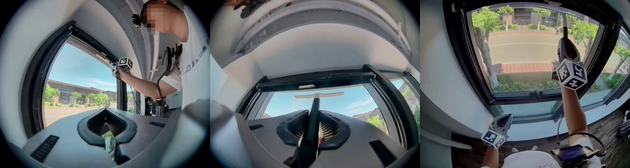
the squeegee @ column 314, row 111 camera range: 4.2 in
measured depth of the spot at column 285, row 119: 2.4 in
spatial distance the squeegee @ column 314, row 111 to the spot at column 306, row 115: 0.7 in
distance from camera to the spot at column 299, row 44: 10.1 in
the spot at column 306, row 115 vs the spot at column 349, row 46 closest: The spot at column 306, row 115
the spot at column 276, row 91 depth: 10.8 in
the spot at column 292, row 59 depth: 12.5 in
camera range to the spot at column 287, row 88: 10.6 in
